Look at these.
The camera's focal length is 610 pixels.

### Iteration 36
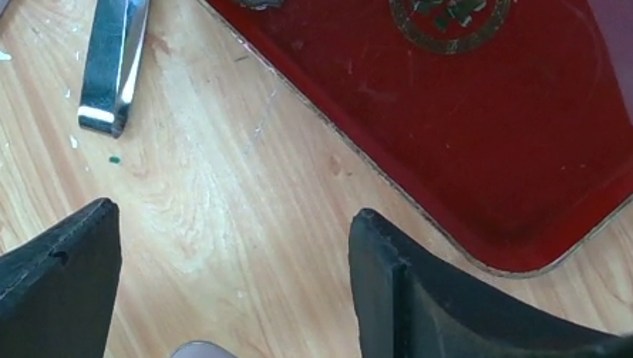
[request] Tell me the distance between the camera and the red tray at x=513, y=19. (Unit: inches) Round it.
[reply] about 11 inches

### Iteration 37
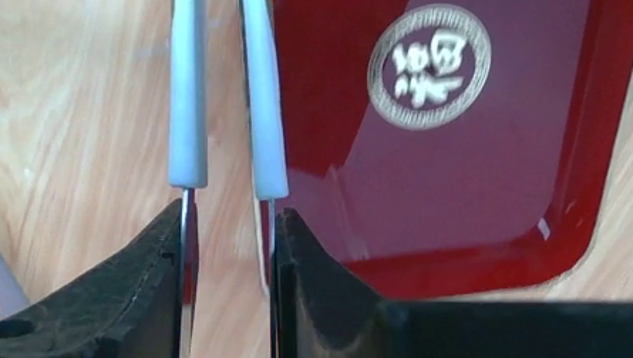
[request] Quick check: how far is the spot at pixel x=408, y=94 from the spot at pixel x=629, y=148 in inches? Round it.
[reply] about 5 inches
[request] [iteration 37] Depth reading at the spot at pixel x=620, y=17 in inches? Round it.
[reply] about 11 inches
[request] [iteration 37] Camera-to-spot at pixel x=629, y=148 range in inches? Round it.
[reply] about 13 inches
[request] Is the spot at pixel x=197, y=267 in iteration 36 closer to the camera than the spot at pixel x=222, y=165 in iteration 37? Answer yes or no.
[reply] no
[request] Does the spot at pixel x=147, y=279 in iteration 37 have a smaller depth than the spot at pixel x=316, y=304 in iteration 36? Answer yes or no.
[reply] yes
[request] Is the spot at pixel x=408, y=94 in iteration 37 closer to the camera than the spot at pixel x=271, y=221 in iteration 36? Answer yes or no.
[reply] yes
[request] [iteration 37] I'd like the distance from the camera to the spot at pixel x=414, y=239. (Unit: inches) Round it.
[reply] about 13 inches
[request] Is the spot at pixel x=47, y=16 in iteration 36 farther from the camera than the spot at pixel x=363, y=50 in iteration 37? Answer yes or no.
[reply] yes
